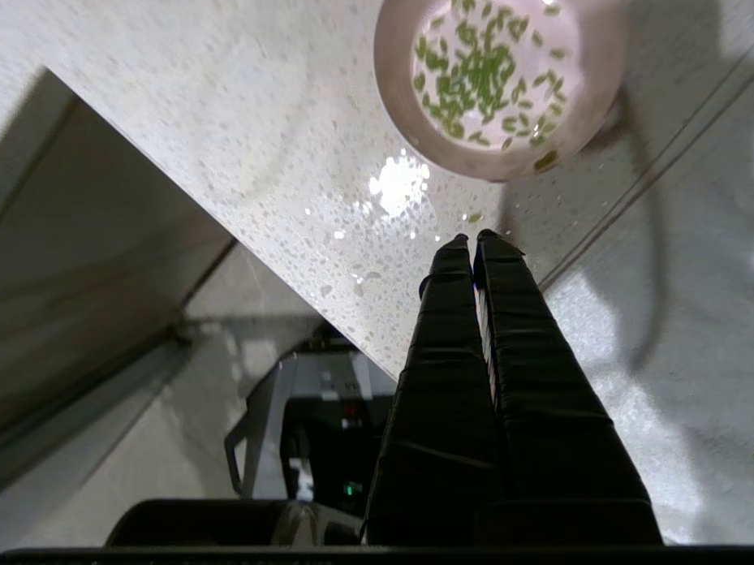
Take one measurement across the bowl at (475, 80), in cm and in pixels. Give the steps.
True span ≈ 13.3 cm
Opposite edges: (377, 80), (621, 80)
Span in pixels = 621 - 377 = 244 px
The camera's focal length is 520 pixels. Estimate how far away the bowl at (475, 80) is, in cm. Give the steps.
Depth = focal length * true span / span in pixels = 520 * 13.3 / 244 = 28.3 cm
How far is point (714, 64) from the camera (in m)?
0.28
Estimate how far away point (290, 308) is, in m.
1.29
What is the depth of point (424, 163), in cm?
30.8
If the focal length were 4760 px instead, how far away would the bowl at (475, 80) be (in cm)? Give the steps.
Depth = focal length * true span / span in pixels = 4760 * 13.3 / 244 = 259.5 cm
